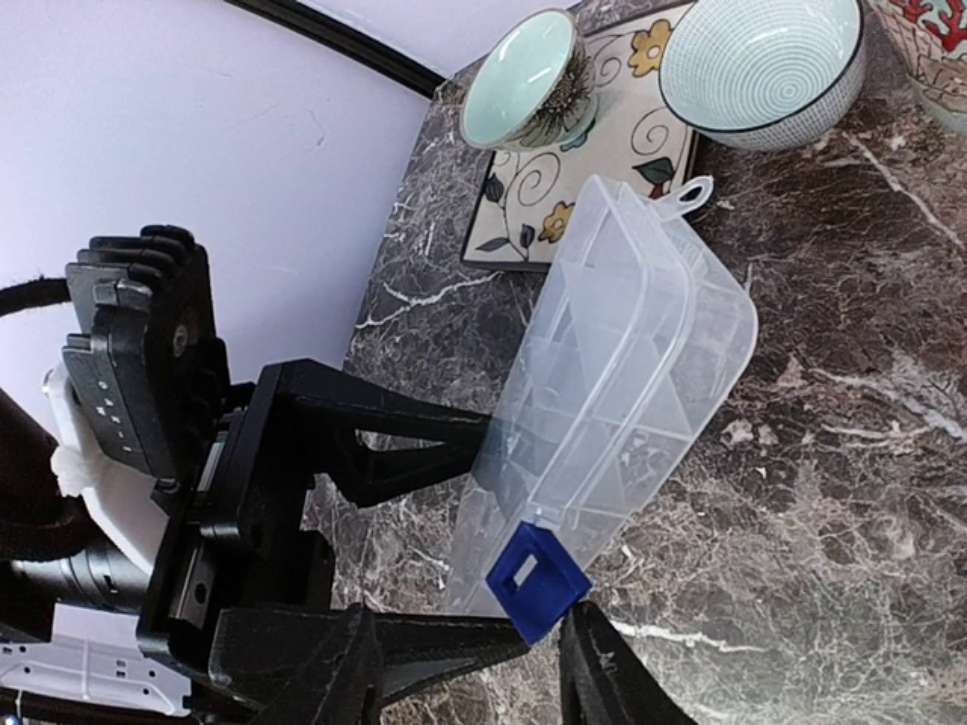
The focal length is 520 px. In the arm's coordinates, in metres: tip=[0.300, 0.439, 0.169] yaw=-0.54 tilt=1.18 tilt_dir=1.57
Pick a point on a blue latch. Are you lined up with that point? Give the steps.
Blue latch: pixel (535, 580)
Where the gripper would land, going straight down: (764, 590)
Gap right in the image ~ 0.011 m (measured in the arm's xy plane; from this camera angle, the point appears left of the landing spot)
Gap up in the image ~ 0.009 m
Image right, in the arm's axes = (cos(yaw), sin(yaw)) = (cos(-0.54), sin(-0.54)) = (0.858, -0.514)
Image up, in the arm's axes = (-sin(yaw), cos(yaw)) = (0.514, 0.858)
Move = gap right * image right + gap up * image up = 0.011 * (0.858, -0.514) + 0.009 * (0.514, 0.858) = (0.014, 0.002) m
Goal = tip + move = (0.300, 0.439) + (0.014, 0.002) = (0.314, 0.441) m
Length of the move = sqrt(0.014**2 + 0.002**2) = 0.014 m
Lined up (within 0.02 m)? 0.014 < 0.02, so yes
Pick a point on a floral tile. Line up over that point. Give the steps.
Floral tile: pixel (636, 144)
Where the gripper would land, going straight down: (764, 590)
Gap right in the image ~ -0.008 m
Gap up in the image ~ 0.263 m
Image right, in the arm's axes = (cos(yaw), sin(yaw)) = (cos(-0.54), sin(-0.54)) = (0.858, -0.514)
Image up, in the arm's axes = (-sin(yaw), cos(yaw)) = (0.514, 0.858)
Move = gap right * image right + gap up * image up = -0.008 * (0.858, -0.514) + 0.263 * (0.514, 0.858) = (0.128, 0.230) m
Goal = tip + move = (0.300, 0.439) + (0.128, 0.230) = (0.428, 0.669) m
Length of the move = sqrt(0.128**2 + 0.230**2) = 0.263 m
Lined up already (within 0.02 m)? 0.263 >= 0.02, so no
